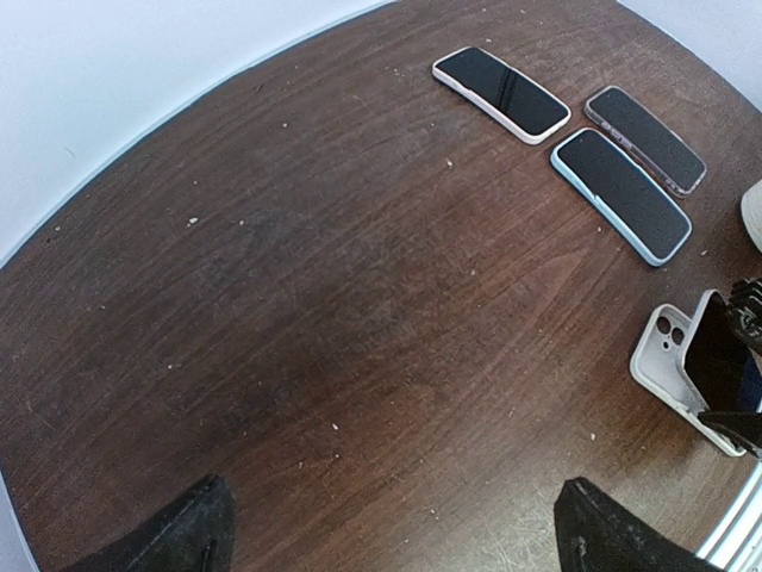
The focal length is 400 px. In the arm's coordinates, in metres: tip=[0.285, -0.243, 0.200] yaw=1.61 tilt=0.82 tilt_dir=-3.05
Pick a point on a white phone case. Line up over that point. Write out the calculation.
White phone case: at (532, 140)
Where the gripper would land: (408, 475)
Error right in the image: about 0.126 m
Error up in the image: about 0.295 m
Image right, in the arm's axes = (cos(yaw), sin(yaw)) = (cos(1.61), sin(1.61)) = (-0.039, 0.999)
Image up, in the arm's axes = (-sin(yaw), cos(yaw)) = (-0.999, -0.039)
Move = error right * image right + error up * image up = 0.126 * (-0.039, 0.999) + 0.295 * (-0.999, -0.039) = (-0.300, 0.114) m
New position = tip + move = (0.285, -0.243) + (-0.300, 0.114) = (-0.015, -0.129) m
Length of the move = sqrt((-0.300)^2 + 0.114^2) = 0.321 m
Lined up before moving (within 0.02 m)? 0.321 >= 0.02, so no
